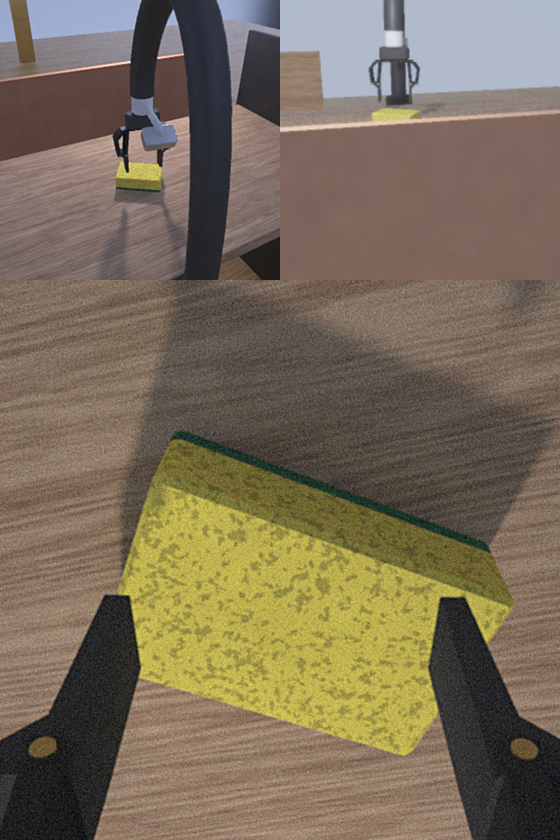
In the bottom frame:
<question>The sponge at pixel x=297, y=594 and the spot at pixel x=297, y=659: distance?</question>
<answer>2.4 cm</answer>
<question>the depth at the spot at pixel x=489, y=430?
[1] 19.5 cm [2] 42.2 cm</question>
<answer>1</answer>
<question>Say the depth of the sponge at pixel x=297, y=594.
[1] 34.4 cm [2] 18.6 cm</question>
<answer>2</answer>
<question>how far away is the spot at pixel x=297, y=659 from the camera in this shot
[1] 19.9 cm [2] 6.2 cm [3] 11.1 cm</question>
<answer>1</answer>
